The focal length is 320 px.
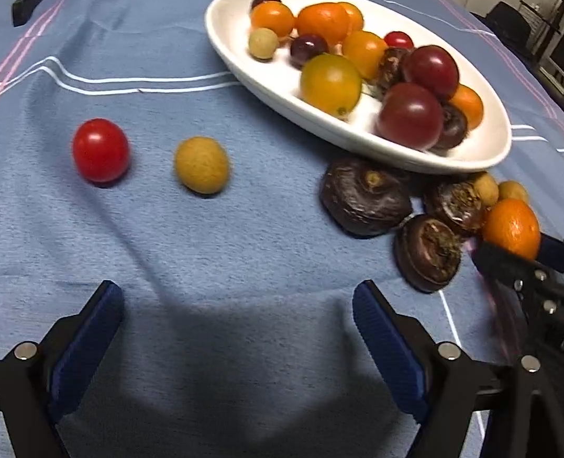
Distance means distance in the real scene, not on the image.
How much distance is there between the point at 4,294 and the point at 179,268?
8.1cm

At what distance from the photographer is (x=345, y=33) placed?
0.212 m

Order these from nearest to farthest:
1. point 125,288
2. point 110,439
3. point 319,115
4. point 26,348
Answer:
point 26,348, point 110,439, point 125,288, point 319,115

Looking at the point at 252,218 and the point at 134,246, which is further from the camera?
the point at 252,218

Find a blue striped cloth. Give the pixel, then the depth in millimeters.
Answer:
(31, 249), 107 millimeters

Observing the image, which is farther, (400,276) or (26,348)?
(400,276)

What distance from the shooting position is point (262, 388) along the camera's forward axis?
0.111m

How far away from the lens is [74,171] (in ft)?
0.429

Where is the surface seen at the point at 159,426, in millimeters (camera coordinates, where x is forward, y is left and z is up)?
(94, 41, -73)

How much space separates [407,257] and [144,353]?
4.75 inches

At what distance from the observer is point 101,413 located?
3.52 inches

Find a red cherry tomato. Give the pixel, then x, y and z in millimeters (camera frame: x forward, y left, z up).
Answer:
[100,151], at (122, 79, 34)

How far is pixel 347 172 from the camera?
14.8cm

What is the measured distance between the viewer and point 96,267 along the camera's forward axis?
0.113 meters

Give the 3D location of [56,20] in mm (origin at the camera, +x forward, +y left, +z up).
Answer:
(199, 207, 195)

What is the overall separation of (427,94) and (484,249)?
9.4 cm

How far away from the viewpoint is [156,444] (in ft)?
0.295

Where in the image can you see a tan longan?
[201, 165]

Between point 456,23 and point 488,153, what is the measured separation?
452mm

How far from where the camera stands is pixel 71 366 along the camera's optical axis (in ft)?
0.213
